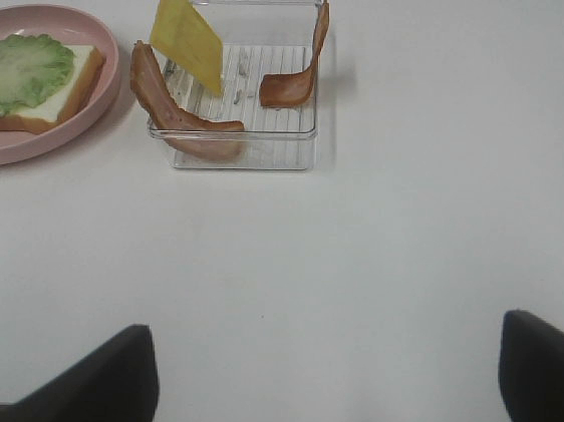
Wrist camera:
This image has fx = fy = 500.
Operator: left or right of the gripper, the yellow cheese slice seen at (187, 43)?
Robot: left
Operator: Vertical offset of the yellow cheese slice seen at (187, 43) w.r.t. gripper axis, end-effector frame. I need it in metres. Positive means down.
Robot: -0.060
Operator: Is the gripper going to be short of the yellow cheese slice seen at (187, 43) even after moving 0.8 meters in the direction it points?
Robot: no
